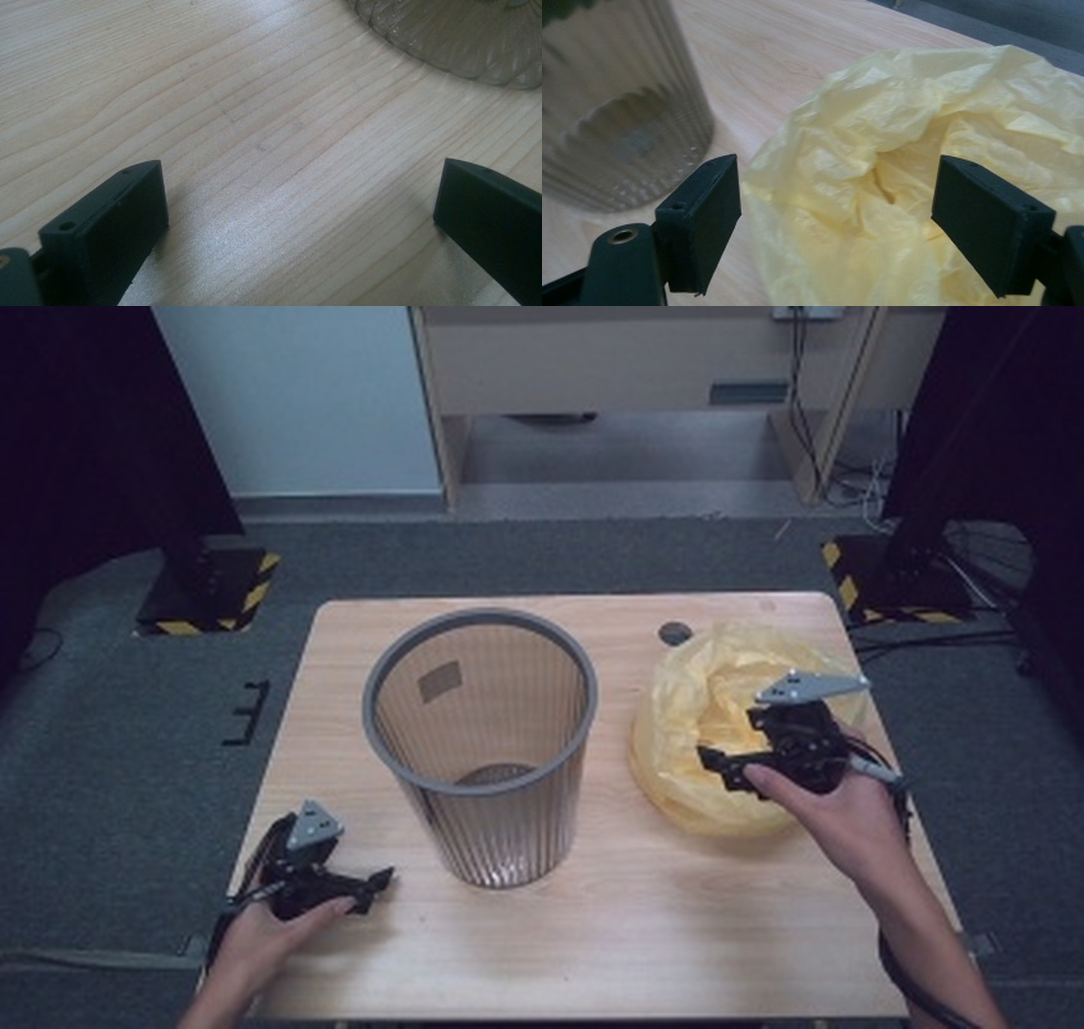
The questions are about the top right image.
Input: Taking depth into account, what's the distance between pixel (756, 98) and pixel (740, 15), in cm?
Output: roughly 18.1 cm
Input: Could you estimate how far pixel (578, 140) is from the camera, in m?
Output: roughly 0.186 m
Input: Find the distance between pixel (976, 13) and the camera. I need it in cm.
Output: roughly 148.3 cm
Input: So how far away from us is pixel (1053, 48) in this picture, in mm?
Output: roughly 1323 mm
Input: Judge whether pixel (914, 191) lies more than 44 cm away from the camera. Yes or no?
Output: no
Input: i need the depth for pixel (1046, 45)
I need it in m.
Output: roughly 1.335 m
